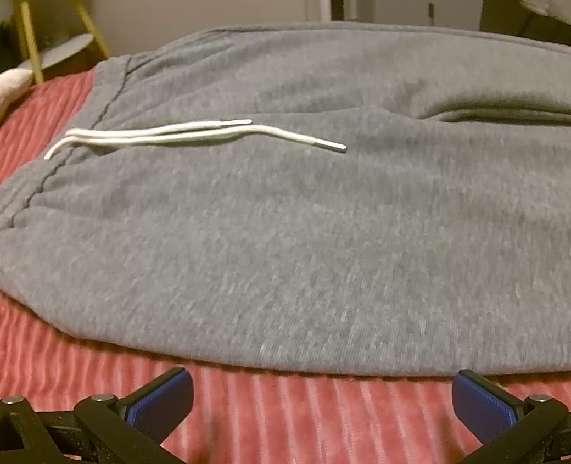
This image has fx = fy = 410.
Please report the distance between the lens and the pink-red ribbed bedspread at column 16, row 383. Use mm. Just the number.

195

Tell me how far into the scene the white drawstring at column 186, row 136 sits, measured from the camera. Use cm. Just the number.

31.2

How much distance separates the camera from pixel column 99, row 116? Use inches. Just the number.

15.1

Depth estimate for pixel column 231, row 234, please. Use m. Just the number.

0.244

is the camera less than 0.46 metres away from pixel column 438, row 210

yep

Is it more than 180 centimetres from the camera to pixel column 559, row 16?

nope

